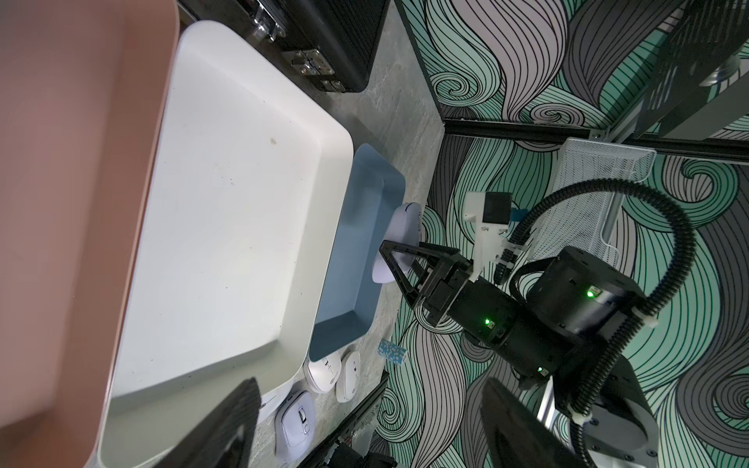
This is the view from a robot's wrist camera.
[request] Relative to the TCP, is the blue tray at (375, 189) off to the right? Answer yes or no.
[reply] yes
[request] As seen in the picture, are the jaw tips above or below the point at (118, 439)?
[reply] above
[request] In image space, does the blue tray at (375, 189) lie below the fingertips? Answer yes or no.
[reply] no
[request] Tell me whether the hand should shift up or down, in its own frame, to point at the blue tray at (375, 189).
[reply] down
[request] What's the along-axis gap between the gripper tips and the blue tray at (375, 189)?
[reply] 14.9 inches
